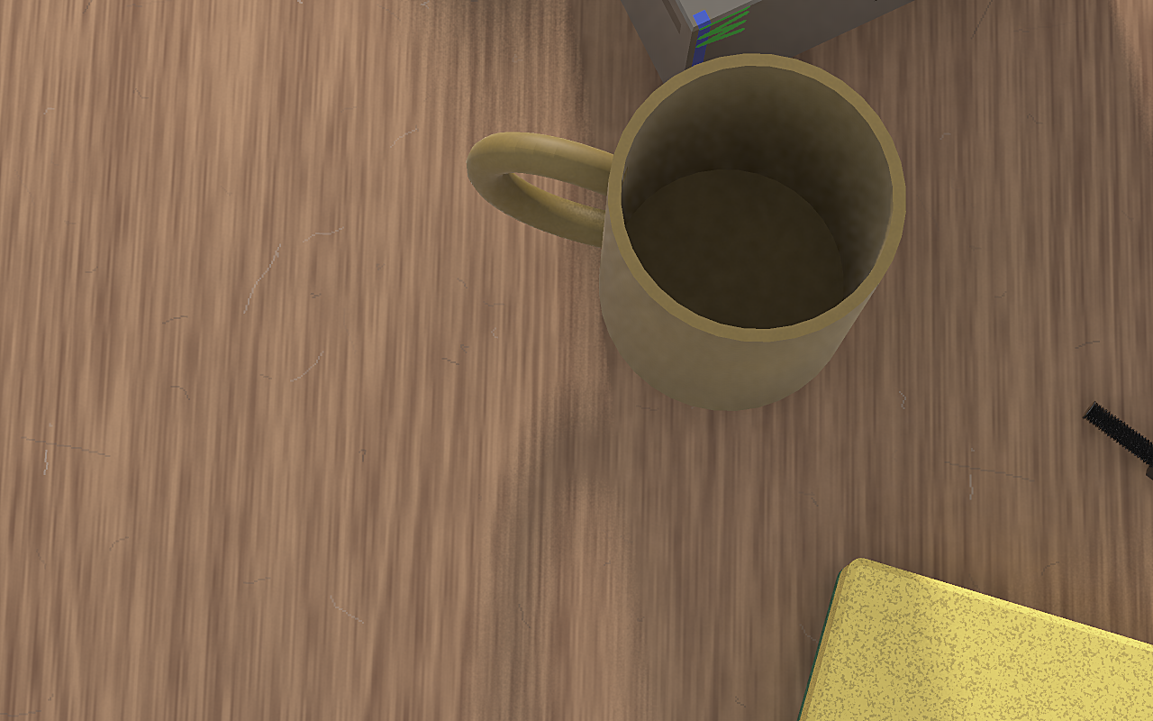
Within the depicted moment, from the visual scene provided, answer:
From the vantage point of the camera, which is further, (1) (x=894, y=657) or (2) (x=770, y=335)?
(1) (x=894, y=657)

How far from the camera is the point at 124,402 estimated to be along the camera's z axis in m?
0.589

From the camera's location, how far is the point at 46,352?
0.591m

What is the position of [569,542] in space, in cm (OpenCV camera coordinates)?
(-0.2, 4.8, 58.3)

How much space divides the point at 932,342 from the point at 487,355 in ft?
0.392

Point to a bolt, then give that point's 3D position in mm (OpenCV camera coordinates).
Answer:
(1121, 433), at (144, 19, 584)

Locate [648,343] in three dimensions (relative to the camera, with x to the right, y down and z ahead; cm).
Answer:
(1.8, -0.4, 54.9)

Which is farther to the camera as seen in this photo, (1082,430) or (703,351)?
(1082,430)

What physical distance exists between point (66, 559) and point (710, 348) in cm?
18.5

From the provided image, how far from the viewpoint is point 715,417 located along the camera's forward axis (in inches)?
23.23

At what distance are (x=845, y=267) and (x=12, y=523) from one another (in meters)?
0.230

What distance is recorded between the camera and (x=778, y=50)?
59.6cm

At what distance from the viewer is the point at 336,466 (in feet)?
1.923

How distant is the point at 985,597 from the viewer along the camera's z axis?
0.558 m

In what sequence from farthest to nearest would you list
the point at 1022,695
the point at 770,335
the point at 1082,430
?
the point at 1082,430
the point at 1022,695
the point at 770,335

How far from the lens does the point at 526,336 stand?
594mm

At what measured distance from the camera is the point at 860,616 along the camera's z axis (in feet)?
1.821

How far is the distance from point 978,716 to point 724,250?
0.457 ft
